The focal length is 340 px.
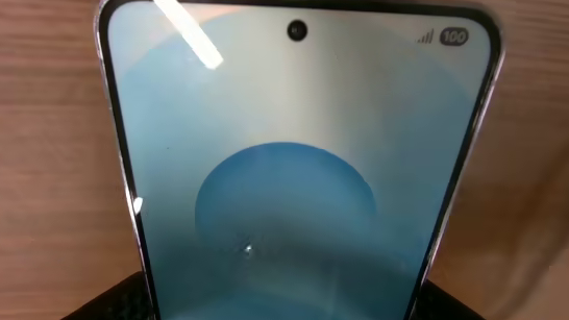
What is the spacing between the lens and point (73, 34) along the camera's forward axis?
4.35 inches

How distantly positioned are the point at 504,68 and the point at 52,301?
249 mm

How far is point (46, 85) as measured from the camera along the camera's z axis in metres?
0.118

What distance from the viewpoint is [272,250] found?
0.265ft

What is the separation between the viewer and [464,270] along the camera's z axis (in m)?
0.222

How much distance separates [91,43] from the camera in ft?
0.369

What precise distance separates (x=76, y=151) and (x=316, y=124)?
0.110 m

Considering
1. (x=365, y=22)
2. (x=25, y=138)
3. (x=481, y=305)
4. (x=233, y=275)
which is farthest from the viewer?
(x=481, y=305)

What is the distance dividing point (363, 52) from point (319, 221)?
0.037m

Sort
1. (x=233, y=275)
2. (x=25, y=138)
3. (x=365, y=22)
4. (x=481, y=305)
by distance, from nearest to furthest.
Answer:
(x=365, y=22) < (x=233, y=275) < (x=25, y=138) < (x=481, y=305)

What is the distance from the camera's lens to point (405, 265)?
8.2cm

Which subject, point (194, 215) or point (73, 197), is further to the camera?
point (73, 197)

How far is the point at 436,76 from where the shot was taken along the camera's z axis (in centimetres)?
6.4

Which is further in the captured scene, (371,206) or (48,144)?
(48,144)

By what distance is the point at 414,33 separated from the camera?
6.1 cm

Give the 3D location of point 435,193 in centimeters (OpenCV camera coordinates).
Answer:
(3.3, 0.7, 7.4)

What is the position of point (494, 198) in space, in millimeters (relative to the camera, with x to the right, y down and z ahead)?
(117, 21, 186)

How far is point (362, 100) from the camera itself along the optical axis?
0.216ft

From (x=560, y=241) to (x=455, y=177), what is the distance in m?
0.213

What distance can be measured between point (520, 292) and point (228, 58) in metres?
0.292

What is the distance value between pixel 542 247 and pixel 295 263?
0.221 m

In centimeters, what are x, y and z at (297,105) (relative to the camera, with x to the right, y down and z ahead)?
(0.3, -1.1, 6.6)

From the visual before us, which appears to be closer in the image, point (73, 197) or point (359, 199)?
point (359, 199)
